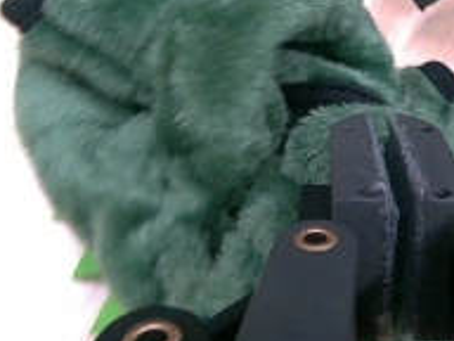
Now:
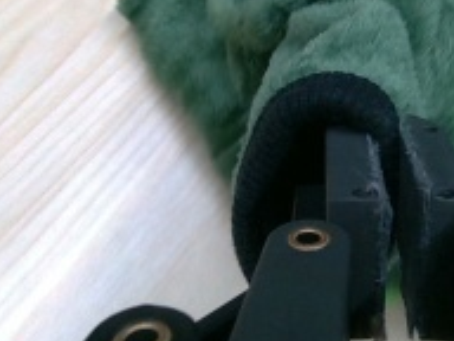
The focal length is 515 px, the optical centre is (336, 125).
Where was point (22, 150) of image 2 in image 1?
out of view
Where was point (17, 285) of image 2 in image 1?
out of view
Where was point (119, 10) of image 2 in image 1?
out of view
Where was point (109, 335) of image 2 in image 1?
on the gripper
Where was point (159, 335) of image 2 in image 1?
on the gripper
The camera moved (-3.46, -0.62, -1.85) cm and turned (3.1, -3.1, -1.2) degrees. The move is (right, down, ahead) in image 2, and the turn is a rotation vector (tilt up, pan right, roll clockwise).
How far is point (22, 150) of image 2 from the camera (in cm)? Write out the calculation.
Match in image 1: out of view, so can't triangulate
Depth by eye: about 20.2 cm
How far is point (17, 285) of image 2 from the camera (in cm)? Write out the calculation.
Match in image 1: out of view, so can't triangulate
Depth by eye: about 17.6 cm
